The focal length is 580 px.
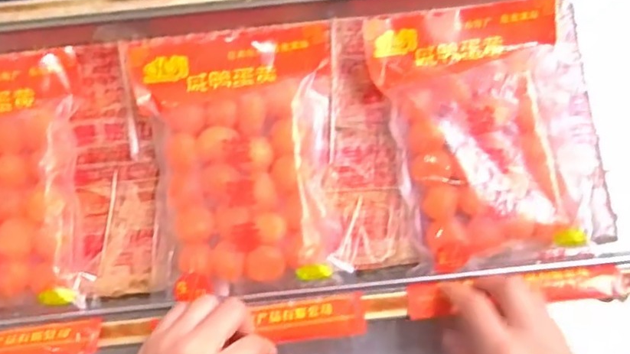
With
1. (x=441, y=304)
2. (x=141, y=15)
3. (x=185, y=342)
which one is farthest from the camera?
(x=141, y=15)

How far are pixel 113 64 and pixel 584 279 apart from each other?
0.390 metres

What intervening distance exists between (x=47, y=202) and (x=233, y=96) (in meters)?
0.155

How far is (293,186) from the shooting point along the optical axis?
1.388 ft

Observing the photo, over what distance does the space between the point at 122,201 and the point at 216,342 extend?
0.142 m

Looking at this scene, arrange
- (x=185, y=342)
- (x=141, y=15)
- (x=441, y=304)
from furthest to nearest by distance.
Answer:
(x=141, y=15) > (x=441, y=304) > (x=185, y=342)

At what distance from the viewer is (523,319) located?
14.18 inches

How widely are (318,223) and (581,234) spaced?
0.190 metres

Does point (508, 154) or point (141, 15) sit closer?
point (508, 154)

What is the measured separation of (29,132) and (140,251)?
12.0 cm

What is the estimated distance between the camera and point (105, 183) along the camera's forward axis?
0.448 m

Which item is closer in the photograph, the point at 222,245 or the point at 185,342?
the point at 185,342

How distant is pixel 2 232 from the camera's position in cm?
41.7

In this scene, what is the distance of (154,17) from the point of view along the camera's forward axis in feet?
1.539

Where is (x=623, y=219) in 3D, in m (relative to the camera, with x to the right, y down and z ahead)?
(0.273, 0.038, 0.520)

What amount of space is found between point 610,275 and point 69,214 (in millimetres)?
390

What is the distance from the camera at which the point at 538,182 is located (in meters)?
0.421

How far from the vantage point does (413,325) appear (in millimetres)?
453

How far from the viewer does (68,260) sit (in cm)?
42.2

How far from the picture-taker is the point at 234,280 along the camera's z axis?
1.385 ft

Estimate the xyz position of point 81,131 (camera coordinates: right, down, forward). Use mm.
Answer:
(-183, -35, 455)

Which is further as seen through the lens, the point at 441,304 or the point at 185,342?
the point at 441,304

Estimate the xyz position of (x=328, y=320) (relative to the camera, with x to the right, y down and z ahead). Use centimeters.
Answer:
(1.0, 10.1, 41.1)
